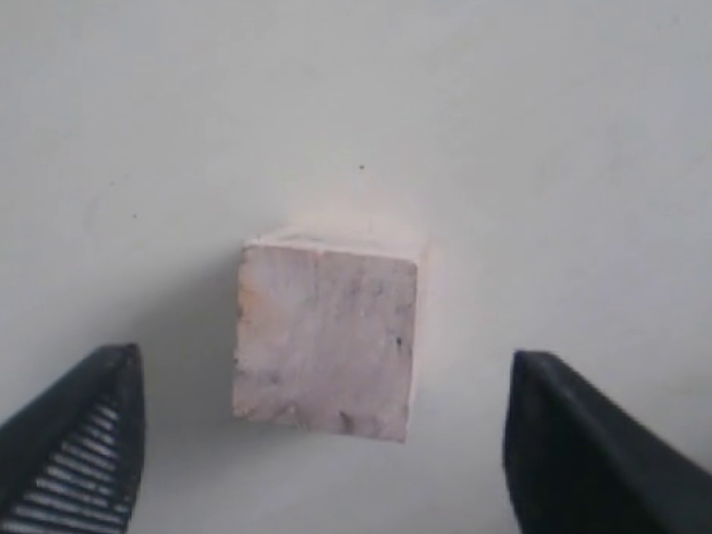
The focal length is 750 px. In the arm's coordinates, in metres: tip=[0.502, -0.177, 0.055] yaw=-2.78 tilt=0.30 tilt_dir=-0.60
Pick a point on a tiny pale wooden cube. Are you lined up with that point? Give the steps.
Tiny pale wooden cube: at (328, 337)
Going straight down, the gripper lands at: (362, 340)
Offset right in the picture ~ -0.006 m
Offset up in the picture ~ 0.000 m
Picture right, in the arm's axes = (cos(yaw), sin(yaw)) = (cos(-2.78), sin(-2.78)) = (-0.935, -0.354)
Picture up, in the arm's axes = (-sin(yaw), cos(yaw)) = (0.354, -0.935)
Move = offset right * picture right + offset up * picture up = -0.006 * (-0.935, -0.354) + 0.000 * (0.354, -0.935) = (0.006, 0.002) m
Goal = tip + move = (0.502, -0.177) + (0.006, 0.002) = (0.508, -0.175) m
Length of the move = sqrt(0.006**2 + 0.002**2) = 0.006 m
Lined up (within 0.02 m)? 0.006 < 0.02, so yes
